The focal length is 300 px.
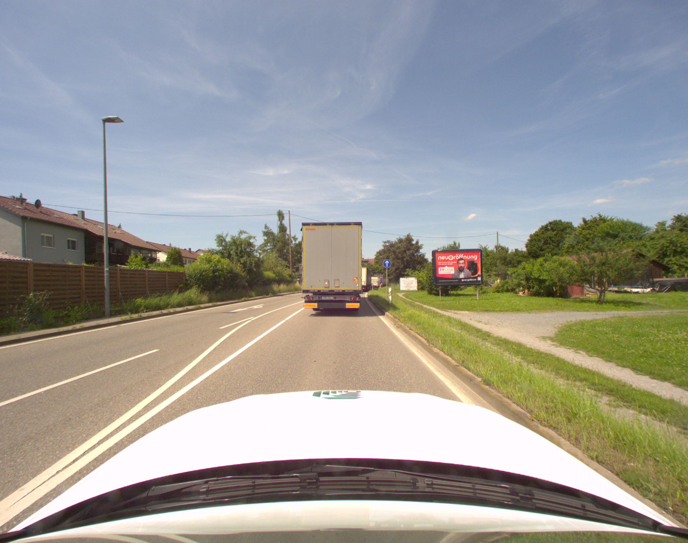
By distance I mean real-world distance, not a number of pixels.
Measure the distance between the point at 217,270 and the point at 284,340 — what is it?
51.7 feet

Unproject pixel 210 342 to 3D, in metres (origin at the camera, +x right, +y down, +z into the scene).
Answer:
(-3.39, 1.76, 7.30)

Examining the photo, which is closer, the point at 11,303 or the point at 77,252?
the point at 11,303

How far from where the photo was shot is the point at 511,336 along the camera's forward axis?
9.76m

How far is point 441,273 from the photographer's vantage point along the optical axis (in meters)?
23.8

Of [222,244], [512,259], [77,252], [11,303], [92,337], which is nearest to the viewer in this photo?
[92,337]

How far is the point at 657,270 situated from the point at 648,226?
1598cm

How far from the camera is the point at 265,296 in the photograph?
26.0 meters

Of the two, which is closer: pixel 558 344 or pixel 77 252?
pixel 558 344

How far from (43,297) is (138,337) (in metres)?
4.56

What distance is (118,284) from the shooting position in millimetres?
12876

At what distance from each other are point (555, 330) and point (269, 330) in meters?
10.1

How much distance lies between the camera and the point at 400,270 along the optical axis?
46410mm

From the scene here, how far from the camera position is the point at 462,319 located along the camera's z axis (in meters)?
13.9

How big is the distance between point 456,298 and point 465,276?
260cm

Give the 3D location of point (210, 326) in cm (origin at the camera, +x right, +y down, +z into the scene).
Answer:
(-454, 185, 984)

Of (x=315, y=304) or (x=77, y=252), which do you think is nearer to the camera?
(x=315, y=304)

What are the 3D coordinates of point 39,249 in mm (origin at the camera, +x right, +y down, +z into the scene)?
(-28841, -2107, 26937)

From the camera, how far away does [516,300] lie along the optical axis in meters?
22.0

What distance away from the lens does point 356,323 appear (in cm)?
1053

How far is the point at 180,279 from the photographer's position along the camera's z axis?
18144 millimetres

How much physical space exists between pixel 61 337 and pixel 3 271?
111 inches

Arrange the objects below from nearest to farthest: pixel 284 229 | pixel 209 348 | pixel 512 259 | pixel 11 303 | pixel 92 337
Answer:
pixel 209 348, pixel 92 337, pixel 11 303, pixel 284 229, pixel 512 259
